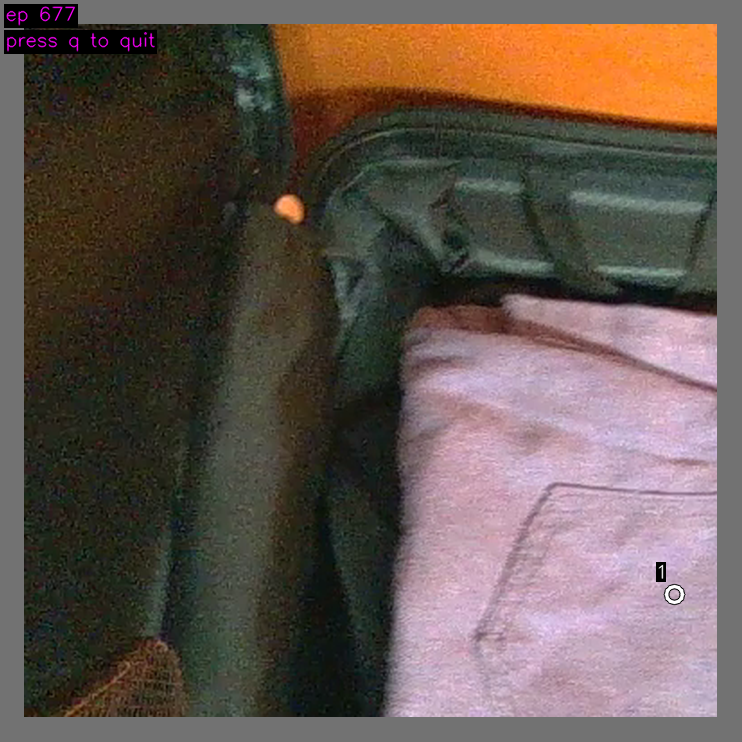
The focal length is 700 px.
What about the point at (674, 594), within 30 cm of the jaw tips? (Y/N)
Y
